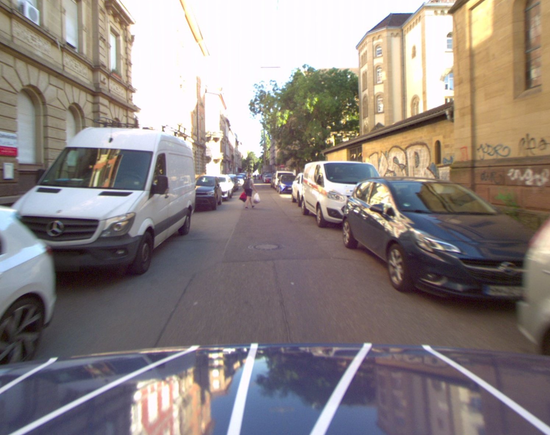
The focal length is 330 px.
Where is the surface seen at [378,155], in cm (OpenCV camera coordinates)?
(550, -337, 1804)

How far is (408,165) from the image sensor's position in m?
14.7

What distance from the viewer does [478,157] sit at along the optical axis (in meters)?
9.73

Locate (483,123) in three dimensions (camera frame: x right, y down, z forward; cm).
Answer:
(572, -260, 935)

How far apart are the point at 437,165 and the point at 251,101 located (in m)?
30.3

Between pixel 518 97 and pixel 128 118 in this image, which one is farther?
pixel 128 118

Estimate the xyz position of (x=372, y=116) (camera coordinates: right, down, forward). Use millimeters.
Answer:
(9106, -9564, 31316)

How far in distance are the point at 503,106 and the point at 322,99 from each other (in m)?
21.1

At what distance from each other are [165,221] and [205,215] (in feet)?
24.6

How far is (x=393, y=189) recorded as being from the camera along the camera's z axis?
216 inches

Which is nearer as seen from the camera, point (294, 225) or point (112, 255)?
point (112, 255)

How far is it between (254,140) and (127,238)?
71.7 m

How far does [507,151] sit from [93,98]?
1276 centimetres

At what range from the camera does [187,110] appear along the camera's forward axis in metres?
27.9

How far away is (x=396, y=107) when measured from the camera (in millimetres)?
30340

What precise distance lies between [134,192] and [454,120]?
34.0 feet

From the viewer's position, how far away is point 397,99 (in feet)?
99.3

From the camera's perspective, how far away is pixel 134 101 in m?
15.3

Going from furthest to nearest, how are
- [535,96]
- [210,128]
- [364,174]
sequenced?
[210,128] > [364,174] > [535,96]

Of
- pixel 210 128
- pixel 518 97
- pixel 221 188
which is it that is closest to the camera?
pixel 518 97

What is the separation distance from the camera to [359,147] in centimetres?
2185

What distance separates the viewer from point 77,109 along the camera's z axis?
1027 centimetres

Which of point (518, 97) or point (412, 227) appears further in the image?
point (518, 97)
